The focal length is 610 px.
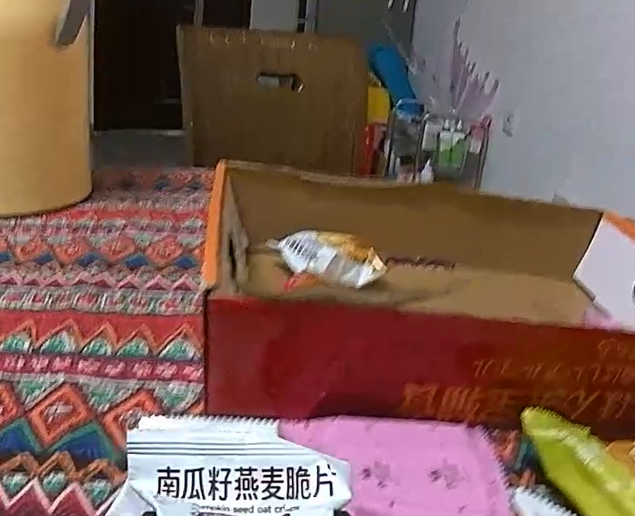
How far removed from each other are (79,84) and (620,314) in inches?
19.68

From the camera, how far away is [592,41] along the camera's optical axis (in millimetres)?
1463

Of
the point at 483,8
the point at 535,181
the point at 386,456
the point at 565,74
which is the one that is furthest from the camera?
the point at 483,8

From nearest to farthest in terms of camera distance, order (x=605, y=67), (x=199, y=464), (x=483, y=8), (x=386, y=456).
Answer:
(x=199, y=464), (x=386, y=456), (x=605, y=67), (x=483, y=8)

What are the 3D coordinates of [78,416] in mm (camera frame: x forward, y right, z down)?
(258, -109, 71)

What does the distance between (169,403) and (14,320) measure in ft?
0.42

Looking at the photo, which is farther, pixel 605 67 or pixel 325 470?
pixel 605 67

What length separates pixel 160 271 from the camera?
0.42 meters

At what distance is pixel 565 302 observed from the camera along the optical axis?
46.4 centimetres

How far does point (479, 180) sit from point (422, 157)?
0.22m

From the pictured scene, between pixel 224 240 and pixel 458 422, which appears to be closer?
pixel 458 422

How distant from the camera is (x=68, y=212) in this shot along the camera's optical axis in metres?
0.53

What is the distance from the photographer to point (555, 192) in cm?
165.3

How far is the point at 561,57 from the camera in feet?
5.31

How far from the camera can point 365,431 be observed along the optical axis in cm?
24.6

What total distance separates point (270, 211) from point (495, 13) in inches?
76.30

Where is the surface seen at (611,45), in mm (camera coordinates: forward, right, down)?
(1372, 751, -569)

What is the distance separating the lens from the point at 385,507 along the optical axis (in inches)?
8.05

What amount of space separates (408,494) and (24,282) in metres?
0.30

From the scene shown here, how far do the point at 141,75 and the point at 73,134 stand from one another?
431.3cm

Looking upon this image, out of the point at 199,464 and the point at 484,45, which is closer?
the point at 199,464

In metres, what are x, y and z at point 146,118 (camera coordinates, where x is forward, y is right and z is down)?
(4.609, -1.302, -1.126)

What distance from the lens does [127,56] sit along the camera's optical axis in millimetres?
4413
